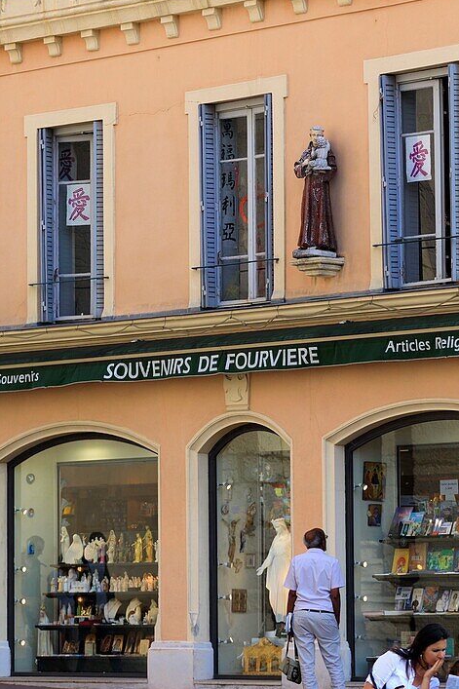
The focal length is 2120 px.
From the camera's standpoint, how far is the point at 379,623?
2141 cm

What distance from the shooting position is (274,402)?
866 inches

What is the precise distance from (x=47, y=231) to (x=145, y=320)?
2.05 metres

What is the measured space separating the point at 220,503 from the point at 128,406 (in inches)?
60.1

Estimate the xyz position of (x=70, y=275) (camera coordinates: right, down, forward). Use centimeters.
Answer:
(-179, -78, 2401)

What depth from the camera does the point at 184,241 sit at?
22.8 m

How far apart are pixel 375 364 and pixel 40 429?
15.3 ft

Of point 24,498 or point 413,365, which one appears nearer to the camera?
point 413,365

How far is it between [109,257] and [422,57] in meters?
4.50

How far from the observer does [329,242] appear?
2134 cm

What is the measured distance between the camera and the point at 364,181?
69.9 ft

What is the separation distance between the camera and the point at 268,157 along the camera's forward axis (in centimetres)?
2219

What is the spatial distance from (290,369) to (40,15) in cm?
528

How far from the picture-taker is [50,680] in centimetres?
2382

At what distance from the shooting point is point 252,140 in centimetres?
2250

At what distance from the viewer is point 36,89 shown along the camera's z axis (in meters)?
24.3

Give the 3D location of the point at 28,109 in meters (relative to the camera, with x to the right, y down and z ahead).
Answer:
(-2.29, -2.68, 24.30)

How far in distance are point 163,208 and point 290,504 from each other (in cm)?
355

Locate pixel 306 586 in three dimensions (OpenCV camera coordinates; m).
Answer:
(0.72, 2.26, 19.89)
